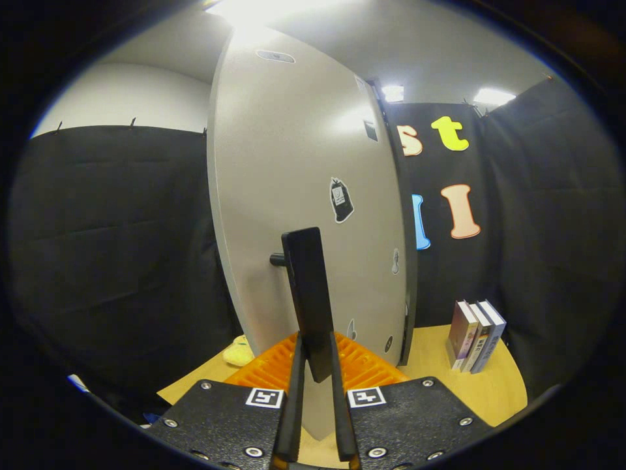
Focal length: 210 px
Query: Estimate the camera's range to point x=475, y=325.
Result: About 38.9cm
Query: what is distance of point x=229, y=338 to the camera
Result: About 113.7cm
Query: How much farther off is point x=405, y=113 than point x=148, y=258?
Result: About 15.6cm
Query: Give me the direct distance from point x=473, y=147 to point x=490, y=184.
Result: About 27.2cm
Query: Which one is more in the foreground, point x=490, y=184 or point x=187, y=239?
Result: Point x=490, y=184
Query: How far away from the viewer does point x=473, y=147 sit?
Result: About 87.0cm
